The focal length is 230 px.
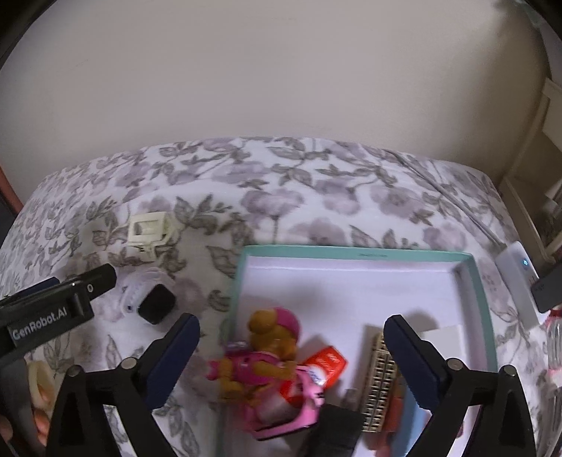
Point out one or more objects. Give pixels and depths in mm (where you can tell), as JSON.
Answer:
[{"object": "tape roll", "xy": [40, 381]}, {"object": "white power strip", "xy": [516, 276]}, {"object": "white strap", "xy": [135, 289], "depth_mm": 196}, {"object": "black plug", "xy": [552, 288]}, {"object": "red packet", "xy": [322, 366], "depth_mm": 135}, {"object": "teal-rimmed white box", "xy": [471, 284], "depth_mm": 167}]

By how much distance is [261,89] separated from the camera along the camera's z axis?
0.316 metres

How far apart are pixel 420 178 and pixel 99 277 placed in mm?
392

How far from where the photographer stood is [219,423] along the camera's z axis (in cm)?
12.5

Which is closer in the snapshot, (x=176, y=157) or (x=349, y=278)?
(x=349, y=278)

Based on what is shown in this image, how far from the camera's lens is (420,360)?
0.209ft

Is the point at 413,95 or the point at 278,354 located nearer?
the point at 278,354

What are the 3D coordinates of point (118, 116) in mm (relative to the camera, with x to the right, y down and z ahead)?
(-346, -248, 355)

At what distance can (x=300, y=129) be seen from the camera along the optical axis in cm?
35.7

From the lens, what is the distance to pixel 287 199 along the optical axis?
266mm

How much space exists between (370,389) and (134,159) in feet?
1.643

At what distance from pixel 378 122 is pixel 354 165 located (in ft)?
0.349

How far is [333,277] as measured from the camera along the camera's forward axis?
0.200 m

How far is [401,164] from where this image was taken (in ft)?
1.015

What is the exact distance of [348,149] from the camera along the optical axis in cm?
33.1

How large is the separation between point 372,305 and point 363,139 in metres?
0.284

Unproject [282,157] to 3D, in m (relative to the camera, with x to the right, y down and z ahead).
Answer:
(0.001, -0.102, 0.320)

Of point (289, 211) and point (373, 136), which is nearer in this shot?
point (289, 211)
